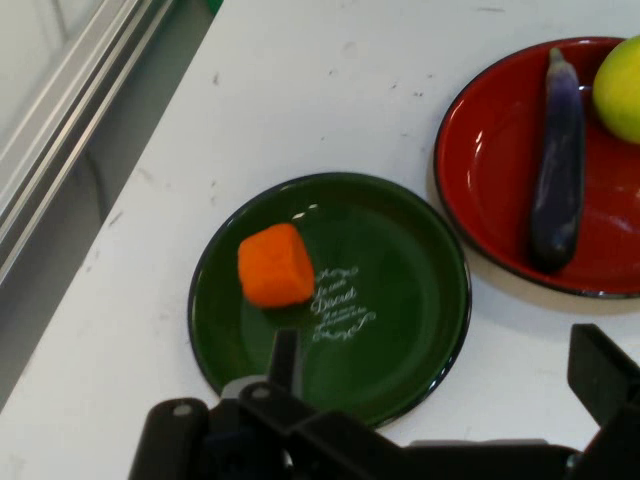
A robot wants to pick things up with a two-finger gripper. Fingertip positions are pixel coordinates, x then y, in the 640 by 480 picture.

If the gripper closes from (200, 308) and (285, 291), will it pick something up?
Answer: No

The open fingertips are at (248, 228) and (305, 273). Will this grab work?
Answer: No

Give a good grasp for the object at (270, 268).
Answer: [[234, 275], [318, 262]]

